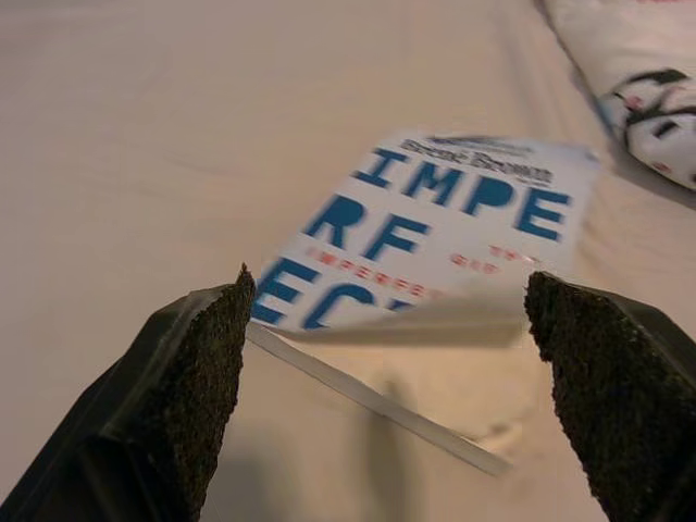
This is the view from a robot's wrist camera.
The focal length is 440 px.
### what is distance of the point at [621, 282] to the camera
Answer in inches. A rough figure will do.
Roughly 8 in.

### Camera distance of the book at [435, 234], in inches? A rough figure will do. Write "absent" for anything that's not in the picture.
Roughly 7 in.

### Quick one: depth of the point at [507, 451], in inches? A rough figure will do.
Roughly 5 in.

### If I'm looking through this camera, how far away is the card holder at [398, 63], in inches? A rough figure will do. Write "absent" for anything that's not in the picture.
absent

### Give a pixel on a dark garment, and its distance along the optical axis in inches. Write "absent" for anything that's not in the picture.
absent

